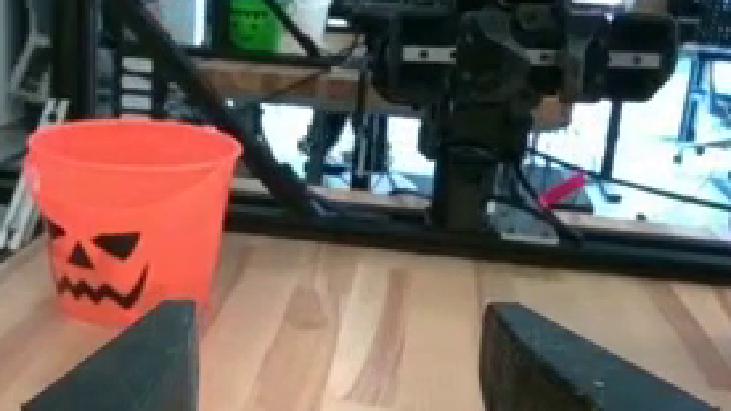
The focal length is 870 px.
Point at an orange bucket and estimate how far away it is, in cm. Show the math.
Position in the image: (131, 173)
Opposite edges: (46, 222), (223, 222)
Size in the image = 223 − 46 = 177 px
Real size ≈ 11.8 cm
Distance = focal length × real size / size in the image = 870 × 11.8 / 177 = 58.0 cm
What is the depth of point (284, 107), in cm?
201.1
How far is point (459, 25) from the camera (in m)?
0.590
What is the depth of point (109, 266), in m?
0.569
